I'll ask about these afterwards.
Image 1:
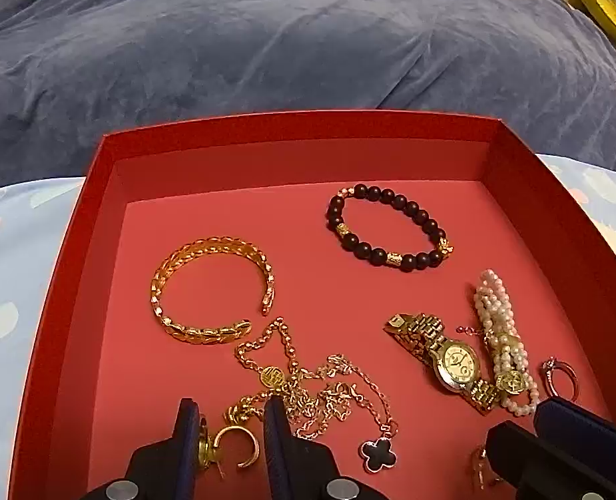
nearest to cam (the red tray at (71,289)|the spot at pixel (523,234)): red tray at (71,289)
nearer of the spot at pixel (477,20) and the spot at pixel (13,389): spot at pixel (13,389)
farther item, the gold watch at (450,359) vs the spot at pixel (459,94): spot at pixel (459,94)
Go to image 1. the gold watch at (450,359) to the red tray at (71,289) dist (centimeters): 15
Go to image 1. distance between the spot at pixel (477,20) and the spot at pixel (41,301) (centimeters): 90
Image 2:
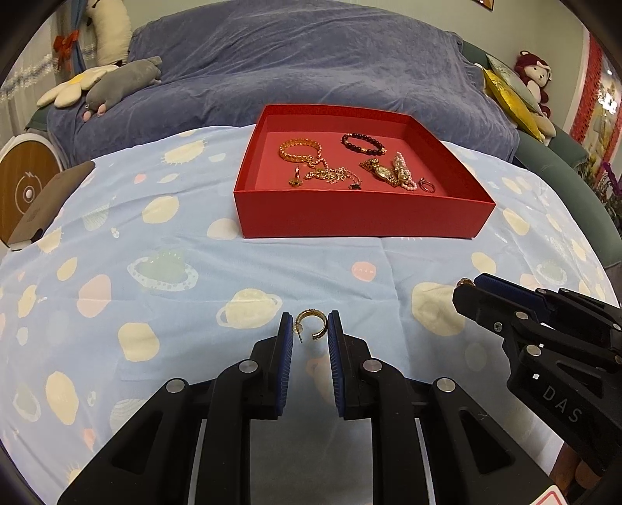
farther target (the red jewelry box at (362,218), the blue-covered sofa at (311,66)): blue-covered sofa
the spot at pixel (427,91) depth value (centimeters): 75
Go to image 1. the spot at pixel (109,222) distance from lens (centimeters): 19
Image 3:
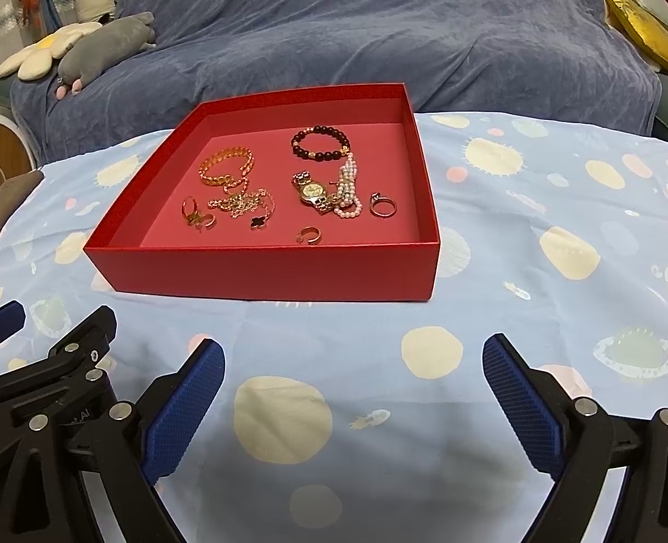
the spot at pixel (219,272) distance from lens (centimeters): 19
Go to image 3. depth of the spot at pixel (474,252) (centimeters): 22
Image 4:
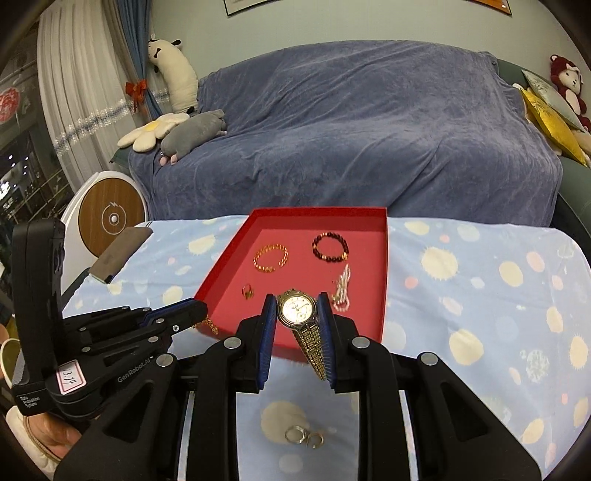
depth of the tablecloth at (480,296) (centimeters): 23
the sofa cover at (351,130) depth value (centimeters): 82
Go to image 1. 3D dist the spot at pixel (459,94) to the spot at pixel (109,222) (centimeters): 69
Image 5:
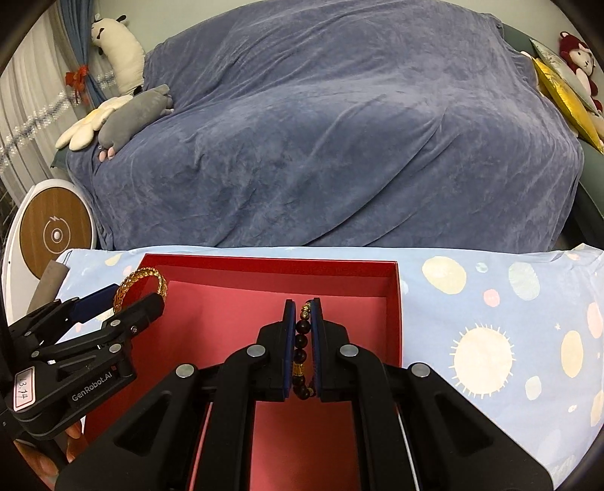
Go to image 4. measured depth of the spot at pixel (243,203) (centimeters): 97
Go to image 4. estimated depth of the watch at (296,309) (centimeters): 12
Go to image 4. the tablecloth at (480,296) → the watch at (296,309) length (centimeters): 28
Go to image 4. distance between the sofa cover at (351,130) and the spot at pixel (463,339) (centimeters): 84
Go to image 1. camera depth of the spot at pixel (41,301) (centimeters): 17
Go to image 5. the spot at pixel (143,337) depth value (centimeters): 19
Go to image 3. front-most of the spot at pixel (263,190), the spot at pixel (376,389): spot at pixel (376,389)
